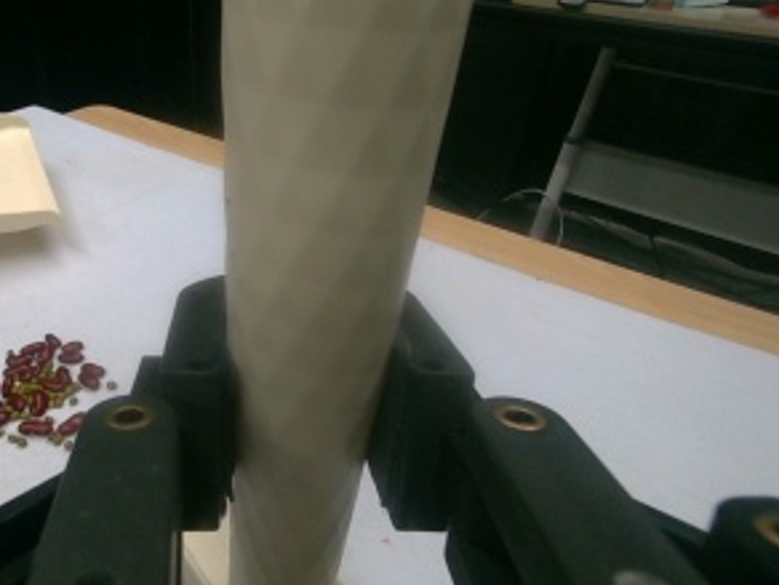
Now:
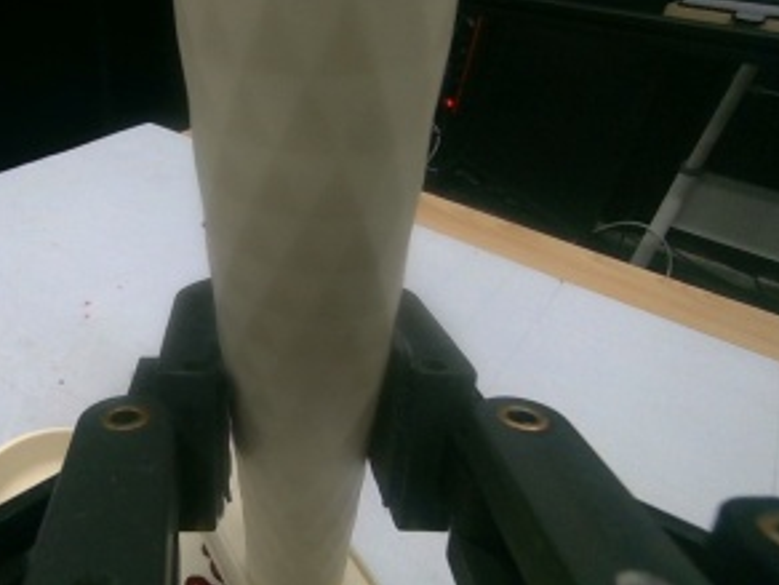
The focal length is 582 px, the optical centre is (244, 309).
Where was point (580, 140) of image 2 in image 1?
[484, 118]
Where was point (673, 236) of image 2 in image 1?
[566, 200]
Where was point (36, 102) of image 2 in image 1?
out of view
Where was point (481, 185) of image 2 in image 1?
hidden
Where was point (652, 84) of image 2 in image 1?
[536, 64]
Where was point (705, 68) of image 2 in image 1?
[576, 47]
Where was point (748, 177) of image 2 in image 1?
[621, 143]
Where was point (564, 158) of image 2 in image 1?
[473, 136]
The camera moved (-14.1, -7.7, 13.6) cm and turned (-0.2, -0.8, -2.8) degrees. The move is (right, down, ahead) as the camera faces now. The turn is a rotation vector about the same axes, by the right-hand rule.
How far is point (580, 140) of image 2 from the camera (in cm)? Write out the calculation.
In image 1: (484, 118)
Lens distortion: small
With the camera's turn undone = (484, 118) rotated by (0.2, 0.8, 2.8) degrees = (503, 127)
Parallax in x = 503 - 580 = -77 px
Pixels from centre = 503 - 244 = 259 px
Depth = (focal length * move right - pixels from centre * move ahead) / parallax = (582 * (-14.1) - 259 * 13.6) / (-77) = (-8206.2 - 3522.4) / (-77) = -11728.6 / (-77) = 152.3 cm
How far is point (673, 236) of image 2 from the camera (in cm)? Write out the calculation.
In image 1: (566, 200)
Lens distortion: small
With the camera's turn undone = (566, 200) rotated by (0.2, 0.8, 2.8) degrees = (582, 213)
Parallax in x = 582 - 673 = -91 px
Pixels from centre = 582 - 244 = 338 px
Depth = (focal length * move right - pixels from centre * move ahead) / parallax = (582 * (-14.1) - 338 * 13.6) / (-91) = (-8206.2 - 4596.8) / (-91) = -12803 / (-91) = 140.7 cm
